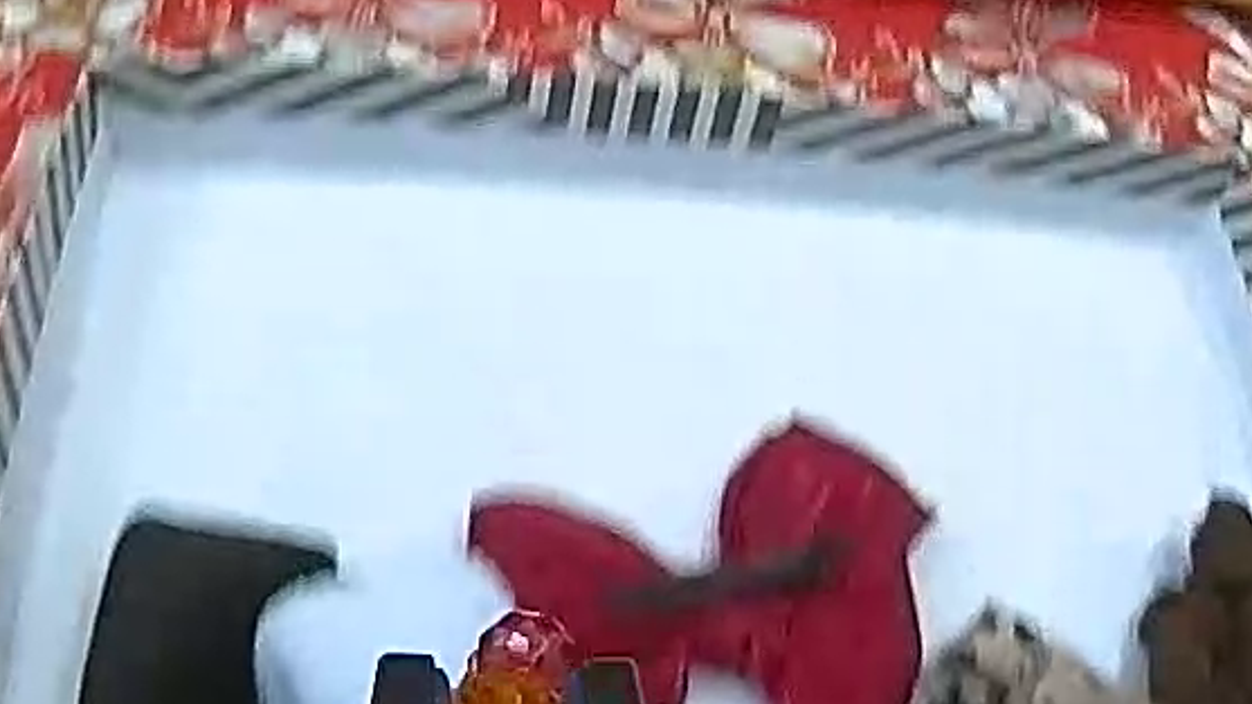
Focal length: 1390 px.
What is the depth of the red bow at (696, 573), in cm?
30.6
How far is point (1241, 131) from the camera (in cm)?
42.3
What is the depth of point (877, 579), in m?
0.295
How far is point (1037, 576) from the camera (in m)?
0.316
